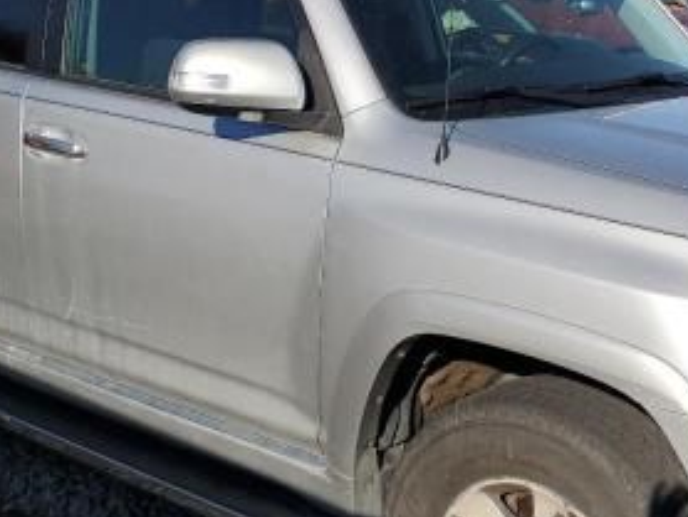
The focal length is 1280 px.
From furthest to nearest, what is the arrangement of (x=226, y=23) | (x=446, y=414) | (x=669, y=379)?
(x=226, y=23)
(x=446, y=414)
(x=669, y=379)

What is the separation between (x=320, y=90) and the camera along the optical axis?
316 centimetres

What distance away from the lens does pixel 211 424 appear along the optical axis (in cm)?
341

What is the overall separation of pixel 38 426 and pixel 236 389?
2.65 ft

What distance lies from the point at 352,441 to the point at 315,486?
21 cm

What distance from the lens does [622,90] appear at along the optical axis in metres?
3.50

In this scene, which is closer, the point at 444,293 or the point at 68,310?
the point at 444,293

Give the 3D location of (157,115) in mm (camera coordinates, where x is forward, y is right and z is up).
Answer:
(3465, -491, 379)

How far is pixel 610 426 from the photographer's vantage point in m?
2.57

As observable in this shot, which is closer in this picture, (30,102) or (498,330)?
(498,330)

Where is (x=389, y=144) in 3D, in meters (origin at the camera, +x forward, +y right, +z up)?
(2.98, 0.11, 0.26)

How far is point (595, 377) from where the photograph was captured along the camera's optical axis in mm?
2531

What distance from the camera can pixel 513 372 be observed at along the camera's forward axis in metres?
2.90

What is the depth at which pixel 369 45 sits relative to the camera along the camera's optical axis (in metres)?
3.20

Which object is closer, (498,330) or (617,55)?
(498,330)

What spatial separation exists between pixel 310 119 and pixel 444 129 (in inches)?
14.1

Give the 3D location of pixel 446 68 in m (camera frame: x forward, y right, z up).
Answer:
(3.29, 0.26, 0.49)

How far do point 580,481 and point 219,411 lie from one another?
3.79 ft

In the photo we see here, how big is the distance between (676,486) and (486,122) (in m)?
1.01

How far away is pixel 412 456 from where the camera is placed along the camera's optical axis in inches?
114

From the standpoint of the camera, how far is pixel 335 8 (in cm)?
324

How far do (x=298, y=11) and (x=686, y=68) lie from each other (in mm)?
1313

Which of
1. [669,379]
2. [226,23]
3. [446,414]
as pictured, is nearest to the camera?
[669,379]
